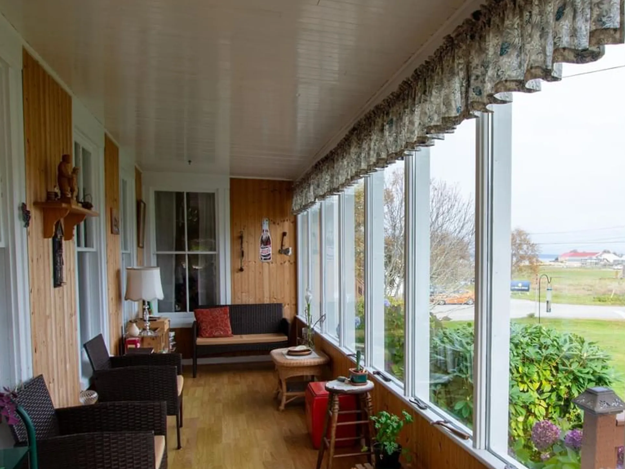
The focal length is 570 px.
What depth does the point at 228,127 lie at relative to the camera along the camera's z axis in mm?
5243

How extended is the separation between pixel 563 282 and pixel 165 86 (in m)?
3.05

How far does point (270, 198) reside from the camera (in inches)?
328

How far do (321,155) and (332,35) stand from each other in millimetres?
3175

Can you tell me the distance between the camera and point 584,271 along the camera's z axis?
5.76 feet

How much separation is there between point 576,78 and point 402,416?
219cm

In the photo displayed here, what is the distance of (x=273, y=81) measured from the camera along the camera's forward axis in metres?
3.81

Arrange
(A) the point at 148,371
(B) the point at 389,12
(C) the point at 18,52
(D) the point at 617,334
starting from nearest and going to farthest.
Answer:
(D) the point at 617,334, (B) the point at 389,12, (C) the point at 18,52, (A) the point at 148,371

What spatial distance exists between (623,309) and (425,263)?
177 centimetres

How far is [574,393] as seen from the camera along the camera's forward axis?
5.99 ft

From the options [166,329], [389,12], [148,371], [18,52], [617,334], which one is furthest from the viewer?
[166,329]

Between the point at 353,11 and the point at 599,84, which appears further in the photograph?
the point at 353,11

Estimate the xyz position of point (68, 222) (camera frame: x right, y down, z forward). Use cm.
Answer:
(-146, -5, 391)

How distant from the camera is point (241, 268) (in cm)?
815

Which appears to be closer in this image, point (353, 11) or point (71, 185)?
point (353, 11)

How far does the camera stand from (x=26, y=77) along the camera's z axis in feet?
11.1

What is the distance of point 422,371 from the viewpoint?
3.24 metres

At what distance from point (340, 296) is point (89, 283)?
2.07m

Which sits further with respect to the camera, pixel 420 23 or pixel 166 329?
pixel 166 329

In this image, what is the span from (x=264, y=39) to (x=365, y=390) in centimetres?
218

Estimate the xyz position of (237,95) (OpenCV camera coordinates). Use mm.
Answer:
(-469, -935, 4210)

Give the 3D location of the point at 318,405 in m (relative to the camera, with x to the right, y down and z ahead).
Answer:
(0.06, 1.28, 4.19)

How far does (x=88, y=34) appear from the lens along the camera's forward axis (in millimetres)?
3224
